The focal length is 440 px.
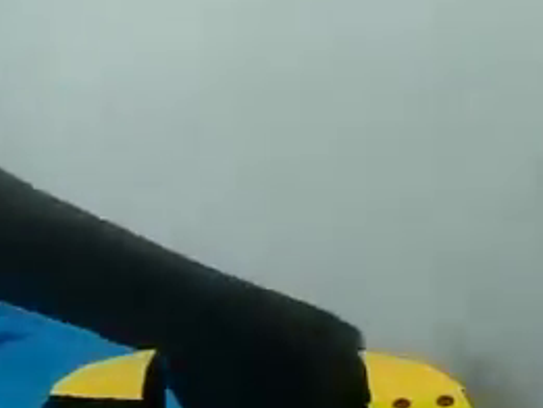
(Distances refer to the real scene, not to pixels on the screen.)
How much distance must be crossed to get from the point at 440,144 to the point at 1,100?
0.775 m

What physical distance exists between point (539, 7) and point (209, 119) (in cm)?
56.3

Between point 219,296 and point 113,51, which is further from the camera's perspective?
point 113,51

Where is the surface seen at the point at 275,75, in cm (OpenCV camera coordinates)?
(0.6, -18.9, 63.2)

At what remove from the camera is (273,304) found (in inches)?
23.87

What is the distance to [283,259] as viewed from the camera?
2.175 ft

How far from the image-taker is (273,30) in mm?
624

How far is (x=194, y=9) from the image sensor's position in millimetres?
637

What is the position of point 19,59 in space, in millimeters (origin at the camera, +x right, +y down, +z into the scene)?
(-470, -258, 692)

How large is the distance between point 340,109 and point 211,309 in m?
0.332

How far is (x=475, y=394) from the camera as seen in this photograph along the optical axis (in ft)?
2.115

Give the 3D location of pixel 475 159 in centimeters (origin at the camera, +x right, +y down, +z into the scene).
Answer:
(30.3, -6.0, 60.4)

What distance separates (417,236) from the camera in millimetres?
630

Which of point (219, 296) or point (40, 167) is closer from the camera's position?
point (219, 296)

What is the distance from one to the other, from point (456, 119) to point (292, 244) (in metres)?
0.307

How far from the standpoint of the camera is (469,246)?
0.619 metres

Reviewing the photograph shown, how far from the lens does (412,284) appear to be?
2.094 ft

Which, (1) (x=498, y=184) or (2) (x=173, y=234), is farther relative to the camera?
(2) (x=173, y=234)

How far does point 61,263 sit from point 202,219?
0.251 metres

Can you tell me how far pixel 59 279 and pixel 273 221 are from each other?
328 millimetres

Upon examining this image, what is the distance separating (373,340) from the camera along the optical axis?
2.159ft
